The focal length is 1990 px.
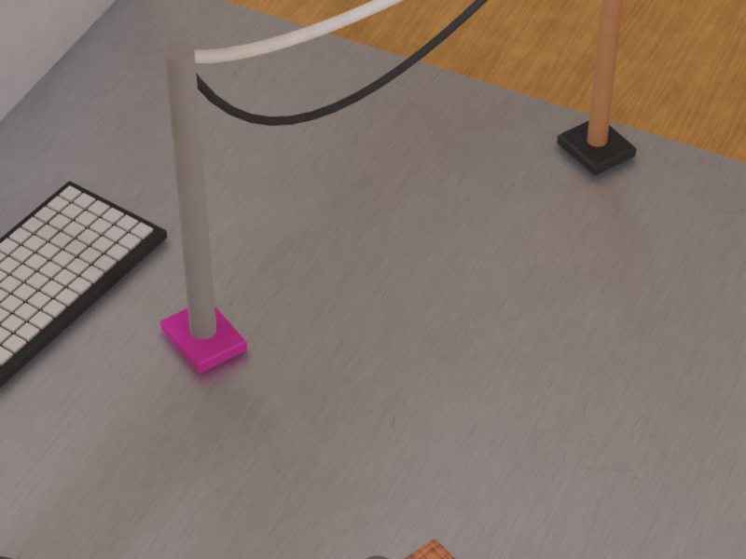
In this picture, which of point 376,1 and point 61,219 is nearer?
point 376,1

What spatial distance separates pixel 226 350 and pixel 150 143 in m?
0.328

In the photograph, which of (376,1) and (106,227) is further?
(106,227)

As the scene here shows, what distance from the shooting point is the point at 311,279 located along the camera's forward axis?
1979 millimetres

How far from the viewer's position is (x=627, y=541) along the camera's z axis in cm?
175.0

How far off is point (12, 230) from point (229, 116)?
0.285 meters

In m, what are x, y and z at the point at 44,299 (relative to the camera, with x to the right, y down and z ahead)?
(-0.320, 0.020, 1.935)

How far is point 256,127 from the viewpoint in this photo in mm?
2141

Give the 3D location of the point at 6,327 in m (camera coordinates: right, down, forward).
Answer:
(-0.353, 0.046, 1.909)

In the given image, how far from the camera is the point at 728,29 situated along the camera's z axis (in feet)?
11.025

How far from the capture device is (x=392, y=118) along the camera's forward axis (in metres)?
2.151

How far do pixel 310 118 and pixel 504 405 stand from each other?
1.065ft

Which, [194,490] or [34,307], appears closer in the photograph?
[194,490]

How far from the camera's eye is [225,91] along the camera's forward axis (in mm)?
2182

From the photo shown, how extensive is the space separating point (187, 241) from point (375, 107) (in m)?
0.423

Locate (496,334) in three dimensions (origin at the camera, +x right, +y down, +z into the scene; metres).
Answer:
(0.120, 0.053, 1.927)

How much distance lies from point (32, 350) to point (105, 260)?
13.2cm

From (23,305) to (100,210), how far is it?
0.486 ft

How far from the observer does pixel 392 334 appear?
1.926 m

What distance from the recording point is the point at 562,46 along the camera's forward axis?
332.8 centimetres

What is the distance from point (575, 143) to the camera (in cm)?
210.0
